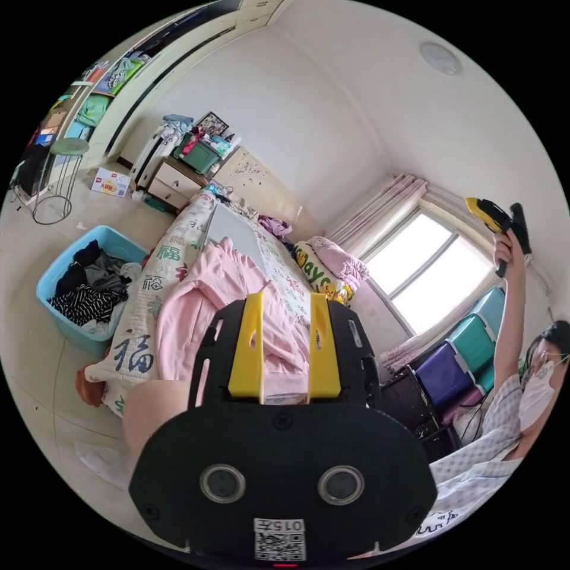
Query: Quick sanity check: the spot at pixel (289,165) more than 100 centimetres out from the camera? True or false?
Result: true
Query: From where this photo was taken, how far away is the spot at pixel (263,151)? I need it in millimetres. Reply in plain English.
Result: Along the camera's viewing axis, the spot at pixel (263,151) is 1748 millimetres out.
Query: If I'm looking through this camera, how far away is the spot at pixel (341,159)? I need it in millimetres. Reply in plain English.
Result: Along the camera's viewing axis, the spot at pixel (341,159) is 2052 millimetres out.
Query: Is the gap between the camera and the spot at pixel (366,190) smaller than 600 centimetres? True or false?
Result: true
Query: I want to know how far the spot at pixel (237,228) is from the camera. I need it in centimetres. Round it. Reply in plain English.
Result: Measured from the camera, the spot at pixel (237,228) is 130 centimetres away.
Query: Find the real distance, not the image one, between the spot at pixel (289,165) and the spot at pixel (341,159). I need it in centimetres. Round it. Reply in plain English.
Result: The spot at pixel (289,165) and the spot at pixel (341,159) sit about 86 centimetres from each other.
